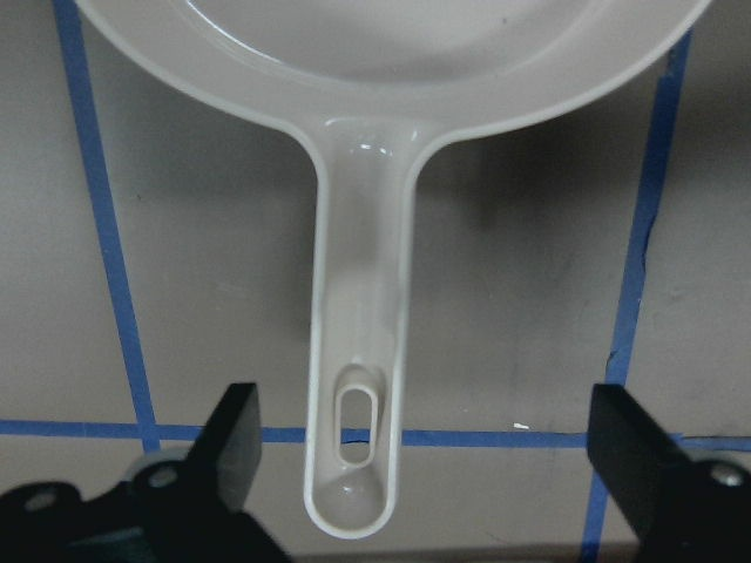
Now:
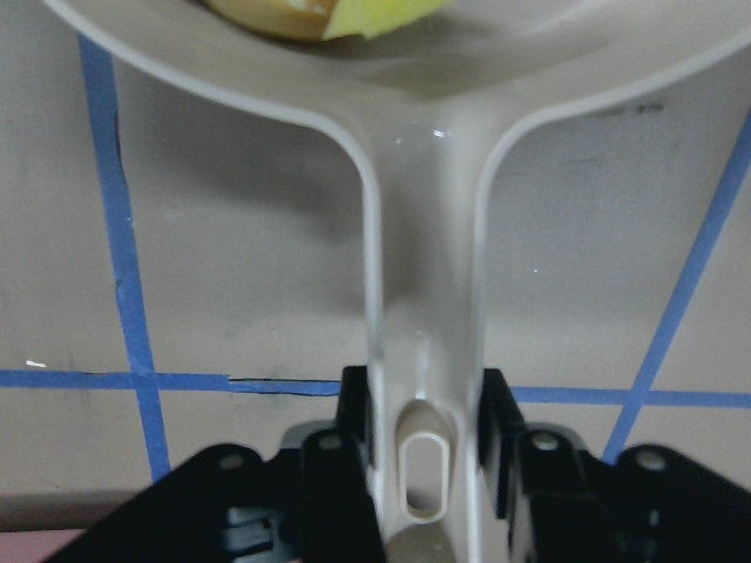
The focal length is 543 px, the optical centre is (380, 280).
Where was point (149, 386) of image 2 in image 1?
hidden
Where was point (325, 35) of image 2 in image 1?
out of view
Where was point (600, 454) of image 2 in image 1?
out of view
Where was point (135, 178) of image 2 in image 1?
[653, 266]
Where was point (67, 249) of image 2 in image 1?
[579, 326]
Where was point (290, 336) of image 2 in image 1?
[747, 397]
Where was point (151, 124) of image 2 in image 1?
[680, 222]
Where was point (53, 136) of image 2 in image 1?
[598, 235]
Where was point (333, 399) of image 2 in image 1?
out of view
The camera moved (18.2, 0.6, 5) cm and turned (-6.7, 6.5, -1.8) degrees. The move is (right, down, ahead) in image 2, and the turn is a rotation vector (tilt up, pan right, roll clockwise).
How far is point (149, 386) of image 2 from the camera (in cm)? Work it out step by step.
In image 1: hidden, so can't triangulate
Estimated depth ≈ 23.9 cm
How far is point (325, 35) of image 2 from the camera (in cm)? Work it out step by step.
In image 1: out of view, so can't triangulate
Estimated depth ≈ 14.9 cm
